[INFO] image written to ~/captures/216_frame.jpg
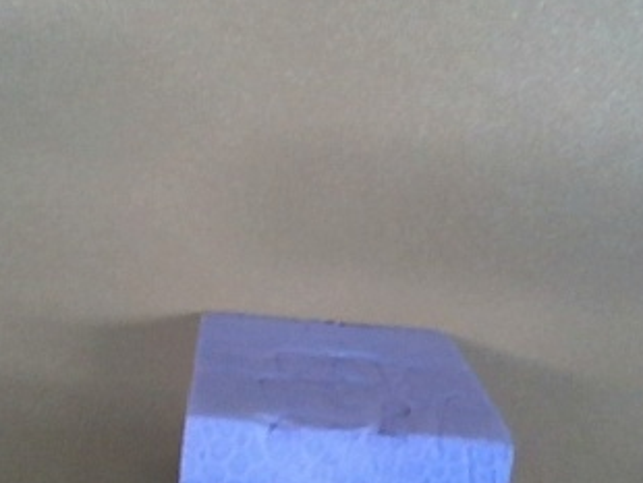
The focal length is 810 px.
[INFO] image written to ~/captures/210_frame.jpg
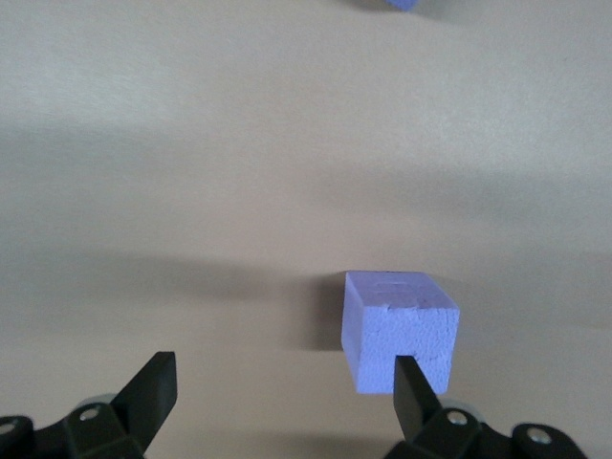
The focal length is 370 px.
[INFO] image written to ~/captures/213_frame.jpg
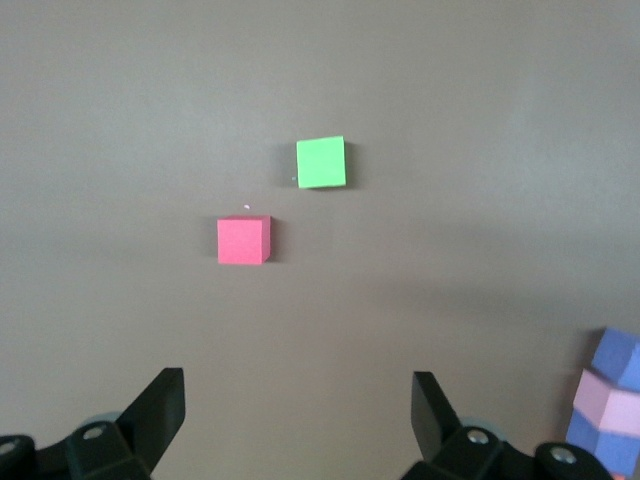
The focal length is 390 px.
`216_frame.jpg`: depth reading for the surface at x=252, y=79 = 17.8 centimetres
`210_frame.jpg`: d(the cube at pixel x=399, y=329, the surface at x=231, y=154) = 15.2 centimetres
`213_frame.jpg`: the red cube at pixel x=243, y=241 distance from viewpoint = 52.8 centimetres
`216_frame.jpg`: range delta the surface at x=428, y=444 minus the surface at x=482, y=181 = -5.1 centimetres
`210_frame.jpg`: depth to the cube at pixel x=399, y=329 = 21.5 centimetres
